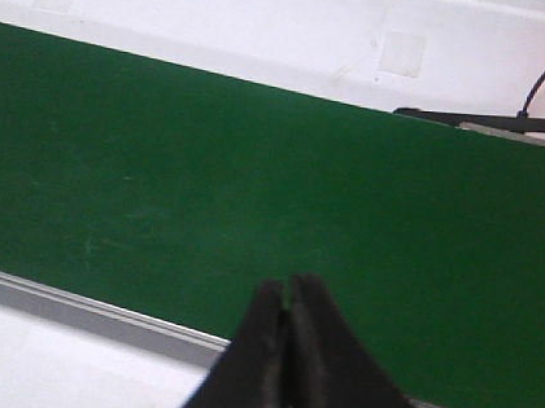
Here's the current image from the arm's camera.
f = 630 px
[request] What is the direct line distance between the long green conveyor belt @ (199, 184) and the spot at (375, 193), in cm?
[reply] Around 9.3 cm.
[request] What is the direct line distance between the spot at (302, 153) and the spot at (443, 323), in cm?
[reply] Around 11.3 cm.
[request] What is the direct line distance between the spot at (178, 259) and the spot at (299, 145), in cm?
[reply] Around 8.9 cm.
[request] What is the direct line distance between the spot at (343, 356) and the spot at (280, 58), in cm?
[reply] Around 39.8 cm.
